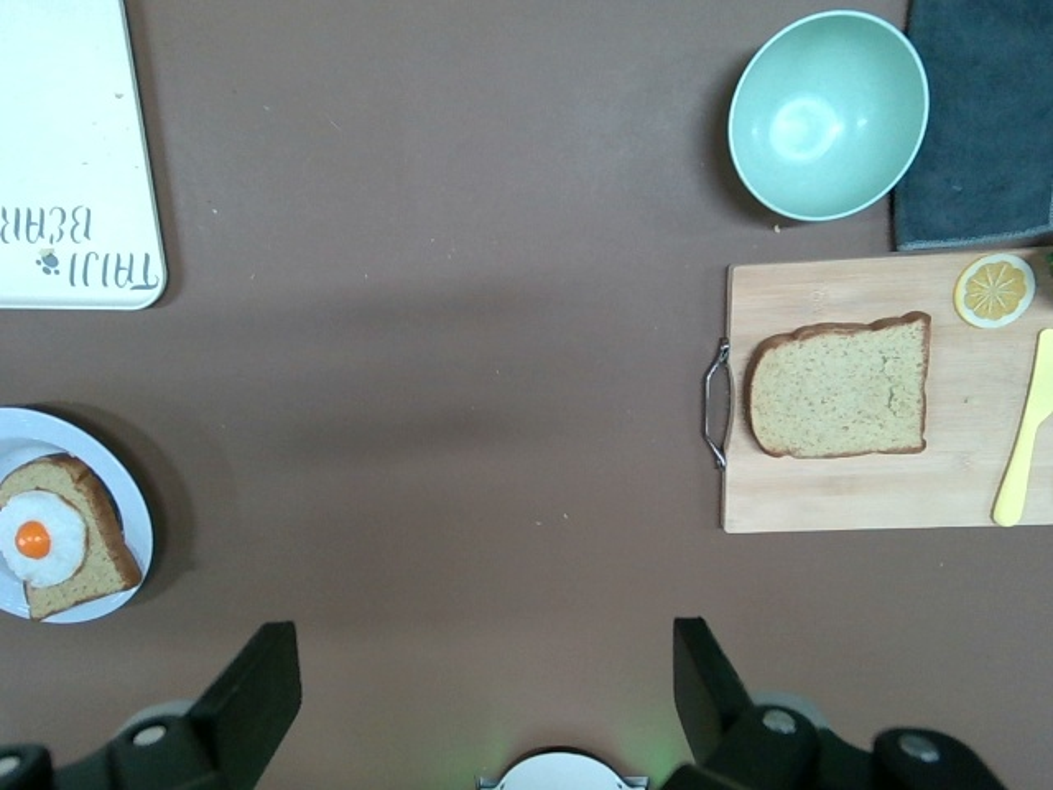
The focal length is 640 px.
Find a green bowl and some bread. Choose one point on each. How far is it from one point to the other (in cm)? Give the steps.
Green bowl: pixel (828, 119), depth ≈ 47.0 cm
Bread: pixel (834, 390), depth ≈ 50.9 cm
Difference across the image ≈ 20.3 cm
Depth difference = 50.9 − 47.0 = 3.9 cm
Straight-line distance = √(difference across the image² + depth difference²) = √(20.3² + 3.9²) = 20.7 cm
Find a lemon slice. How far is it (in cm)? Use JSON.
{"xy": [996, 283], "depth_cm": 49.2}
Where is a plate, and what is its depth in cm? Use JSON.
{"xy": [30, 435], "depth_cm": 56.3}
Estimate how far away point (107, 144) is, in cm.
51.2
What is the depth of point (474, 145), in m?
0.499
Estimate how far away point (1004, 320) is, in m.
0.501
